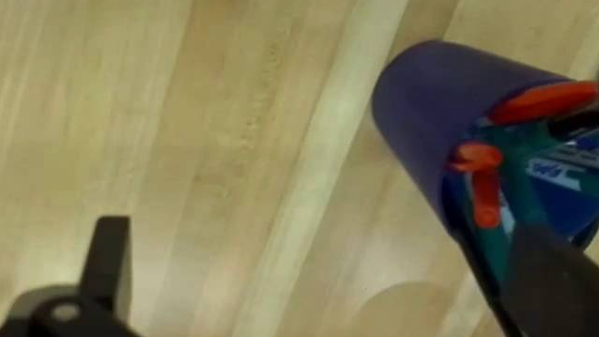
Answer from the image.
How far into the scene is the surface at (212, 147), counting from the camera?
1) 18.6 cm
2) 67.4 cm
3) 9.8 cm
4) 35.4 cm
4
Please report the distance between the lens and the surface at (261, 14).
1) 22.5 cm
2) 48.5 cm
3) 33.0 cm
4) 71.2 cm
3
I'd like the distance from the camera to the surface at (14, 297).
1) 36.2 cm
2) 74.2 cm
1
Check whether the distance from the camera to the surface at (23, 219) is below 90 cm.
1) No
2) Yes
2
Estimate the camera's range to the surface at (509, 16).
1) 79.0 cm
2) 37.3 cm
2
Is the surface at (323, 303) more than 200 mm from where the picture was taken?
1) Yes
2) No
1
